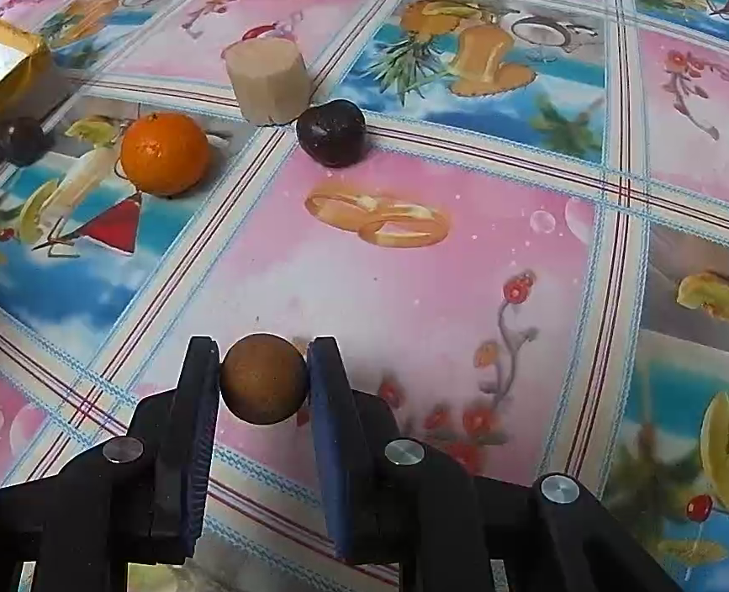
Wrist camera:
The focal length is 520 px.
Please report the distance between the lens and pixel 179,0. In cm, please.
30.0 cm
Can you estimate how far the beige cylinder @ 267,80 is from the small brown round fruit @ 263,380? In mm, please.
132 mm
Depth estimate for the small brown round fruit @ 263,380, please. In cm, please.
11.1 cm
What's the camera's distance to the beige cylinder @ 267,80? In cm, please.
19.0 cm
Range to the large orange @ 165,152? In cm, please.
17.6 cm
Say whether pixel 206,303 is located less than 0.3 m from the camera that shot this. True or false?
True
